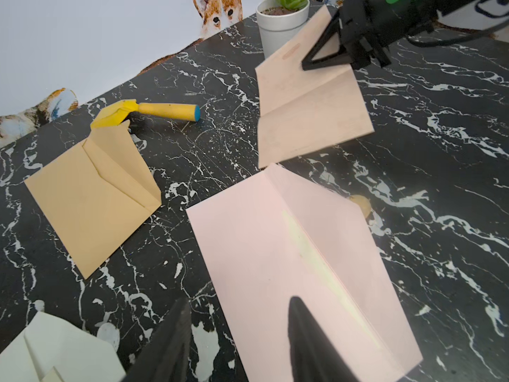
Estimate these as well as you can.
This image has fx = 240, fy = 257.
how far ahead along the gripper direction is the white succulent pot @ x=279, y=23
In cm, please. Just the number.
38.8
How should the jaws travel relative to themselves to get to the yellow toy shovel, in cm? Just the number. Use signs: + is right and down and forward.
(-11.8, -0.8, 31.7)
Distance from the jaw tips to the cream envelope @ x=56, y=357 along the approach axis, in cm? Just the number.
6.0
Which is nearer to the fingers' tips: the pink envelope @ x=274, y=249 or the tan kraft envelope @ x=94, y=205?
pink envelope
How big is the sideways gap from the hand to the letter paper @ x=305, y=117, and which way, in cm? Just the number. Use signs: + is right.
8.4
The cream envelope @ x=56, y=357 — how much sideways and how much up or down to line up, in cm? Just the number. Use signs: + is right and down.
(-16.8, 14.7)
How far must you still advance to be level with the letter paper, in cm? Just the number.
24.2
From the wrist camera, does the white succulent pot show up left or right of the gripper?
right
